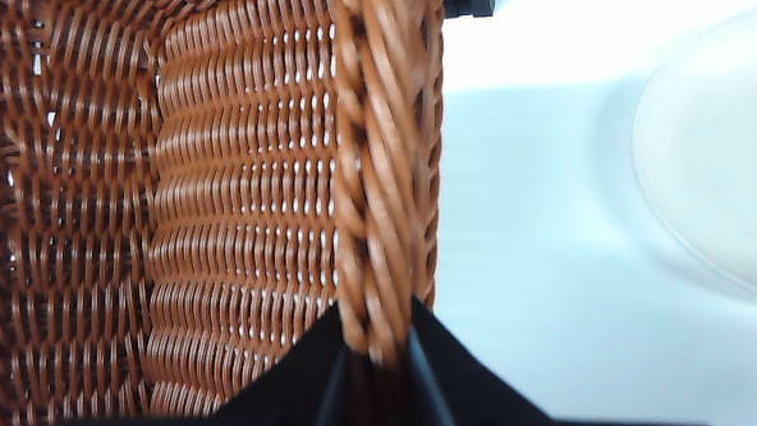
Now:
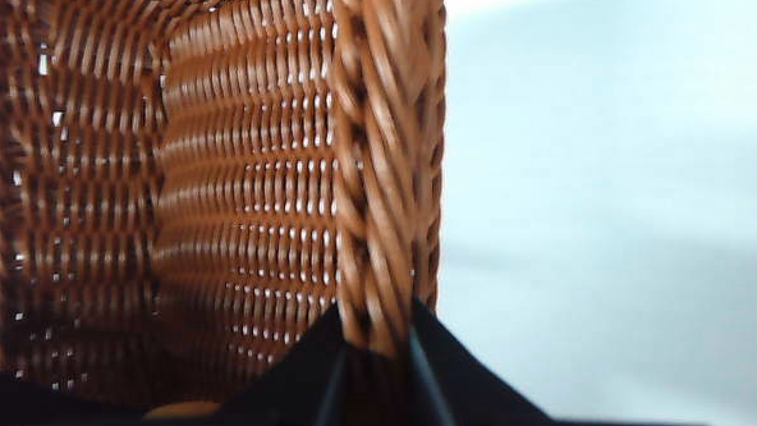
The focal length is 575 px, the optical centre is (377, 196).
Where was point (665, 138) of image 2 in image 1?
hidden
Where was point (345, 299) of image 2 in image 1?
moved
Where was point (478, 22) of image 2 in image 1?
hidden
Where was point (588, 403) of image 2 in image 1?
hidden
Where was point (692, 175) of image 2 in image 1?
hidden
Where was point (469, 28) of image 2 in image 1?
hidden
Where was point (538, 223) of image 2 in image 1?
hidden
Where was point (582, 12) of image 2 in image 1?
hidden
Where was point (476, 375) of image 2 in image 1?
on the gripper
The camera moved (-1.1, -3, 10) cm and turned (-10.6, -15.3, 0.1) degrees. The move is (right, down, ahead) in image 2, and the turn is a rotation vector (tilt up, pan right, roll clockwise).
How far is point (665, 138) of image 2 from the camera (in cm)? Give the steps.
Same point in image 1: hidden, so can't triangulate
Depth ~ 28.4 cm
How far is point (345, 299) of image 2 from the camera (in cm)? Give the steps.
Same point in image 1: it moved, so can't triangulate
Depth ~ 10.7 cm
